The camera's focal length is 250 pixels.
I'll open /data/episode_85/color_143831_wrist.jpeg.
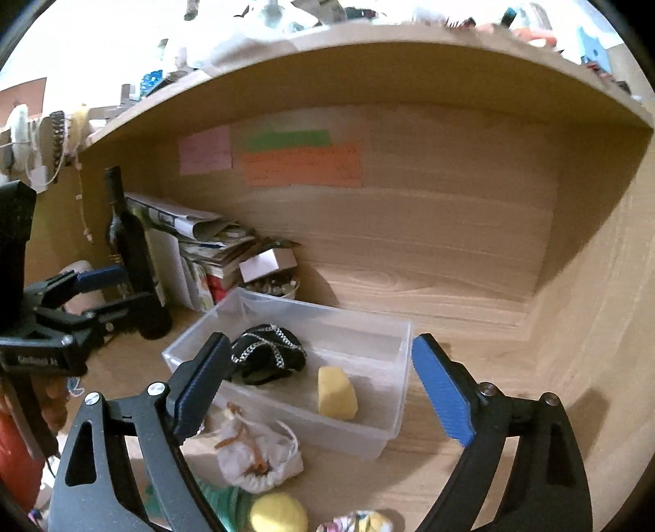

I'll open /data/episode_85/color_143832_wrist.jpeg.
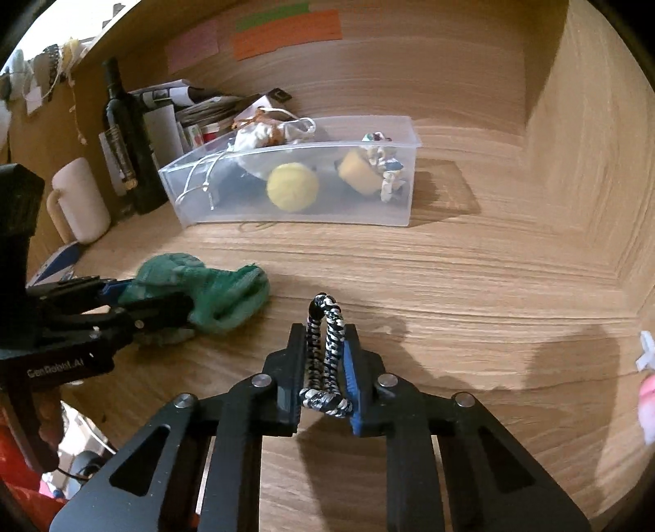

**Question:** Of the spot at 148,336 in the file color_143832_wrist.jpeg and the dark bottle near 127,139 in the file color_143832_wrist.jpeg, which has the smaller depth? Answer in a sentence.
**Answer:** Of the spot at 148,336 in the file color_143832_wrist.jpeg and the dark bottle near 127,139 in the file color_143832_wrist.jpeg, nearest the camera position is the spot at 148,336 in the file color_143832_wrist.jpeg.

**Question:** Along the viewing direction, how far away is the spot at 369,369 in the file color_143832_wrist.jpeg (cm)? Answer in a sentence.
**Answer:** The camera is separated from the spot at 369,369 in the file color_143832_wrist.jpeg by 8.4 centimeters.

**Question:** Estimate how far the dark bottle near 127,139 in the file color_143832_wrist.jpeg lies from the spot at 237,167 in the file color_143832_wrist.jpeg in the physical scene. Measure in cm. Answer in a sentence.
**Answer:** From the spot at 237,167 in the file color_143832_wrist.jpeg to the dark bottle near 127,139 in the file color_143832_wrist.jpeg it is 25.6 centimeters.

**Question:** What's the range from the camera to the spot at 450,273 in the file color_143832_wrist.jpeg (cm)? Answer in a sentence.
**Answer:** The z-distance from the camera to the spot at 450,273 in the file color_143832_wrist.jpeg is 15.5 centimeters.

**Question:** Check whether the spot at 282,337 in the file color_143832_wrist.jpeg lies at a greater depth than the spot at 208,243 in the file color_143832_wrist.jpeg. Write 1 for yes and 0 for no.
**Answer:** 0

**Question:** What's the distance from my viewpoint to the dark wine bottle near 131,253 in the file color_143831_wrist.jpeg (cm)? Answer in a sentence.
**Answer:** Measured from the camera, the dark wine bottle near 131,253 in the file color_143831_wrist.jpeg is 30.0 centimeters away.

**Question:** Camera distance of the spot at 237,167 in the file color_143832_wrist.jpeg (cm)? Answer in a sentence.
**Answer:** Looking through the camera, the spot at 237,167 in the file color_143832_wrist.jpeg is about 19.8 centimeters away.

